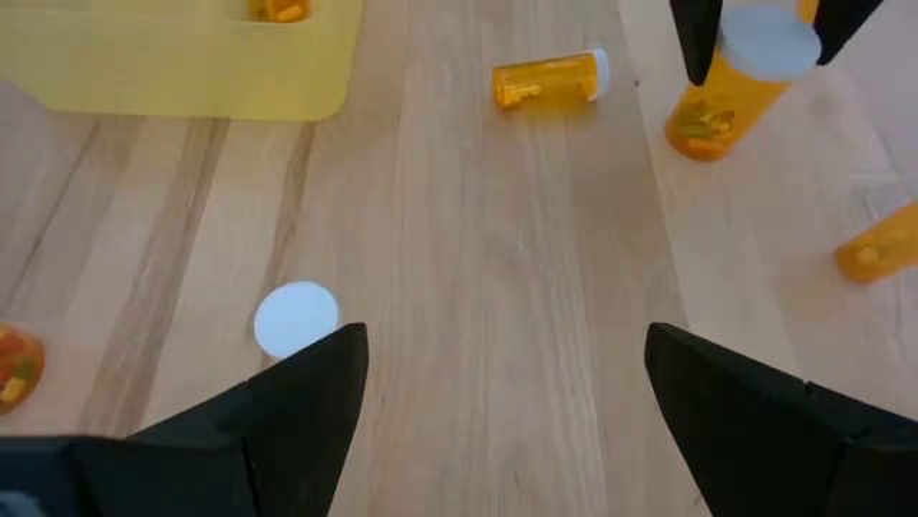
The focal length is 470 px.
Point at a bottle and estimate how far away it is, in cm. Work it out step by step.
Pixel: (568, 78)
Endpoints: (493, 94), (609, 72)
Size in the image = √((609 - 493)² + (94 - 72)²) = 118 px
Physical size ≈ 6.5 cm
Distance = focal length · physical size / size in the image = 470 · 6.5 / 118 = 25.9 cm
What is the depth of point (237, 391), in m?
0.07
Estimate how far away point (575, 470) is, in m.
0.18
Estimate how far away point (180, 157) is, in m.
0.24
